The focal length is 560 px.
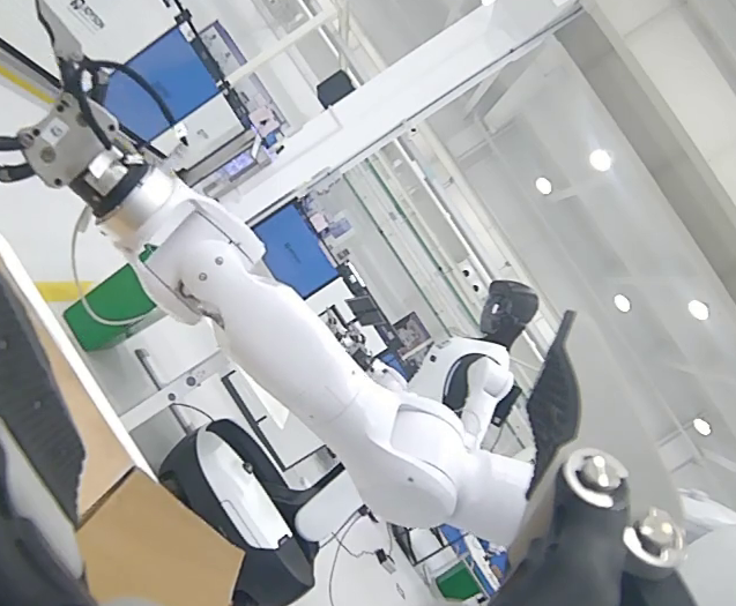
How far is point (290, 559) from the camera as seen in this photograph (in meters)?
1.96

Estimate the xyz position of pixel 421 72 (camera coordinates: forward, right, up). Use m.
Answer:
(4.768, 0.453, 1.981)

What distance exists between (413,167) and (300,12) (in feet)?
7.36

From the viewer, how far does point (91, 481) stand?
39.3 centimetres

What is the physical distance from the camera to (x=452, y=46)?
15.436 ft

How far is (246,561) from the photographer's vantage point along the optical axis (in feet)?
6.13

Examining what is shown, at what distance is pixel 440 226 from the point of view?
698.9 cm

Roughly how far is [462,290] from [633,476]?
690.5 centimetres

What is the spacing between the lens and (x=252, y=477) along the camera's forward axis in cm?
206.3

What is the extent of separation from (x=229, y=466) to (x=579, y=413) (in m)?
2.08

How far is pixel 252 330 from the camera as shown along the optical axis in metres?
0.47

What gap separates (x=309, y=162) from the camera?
502.3cm

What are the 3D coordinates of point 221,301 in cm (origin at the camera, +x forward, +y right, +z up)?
(45.9, -12.4, 0.1)

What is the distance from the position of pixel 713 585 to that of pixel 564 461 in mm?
403

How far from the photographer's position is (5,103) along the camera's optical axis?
8.983ft

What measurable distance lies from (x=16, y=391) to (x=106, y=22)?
3.83 meters

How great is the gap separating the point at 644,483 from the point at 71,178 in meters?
0.43

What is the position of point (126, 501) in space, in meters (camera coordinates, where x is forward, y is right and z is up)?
(0.402, -0.183, -0.153)
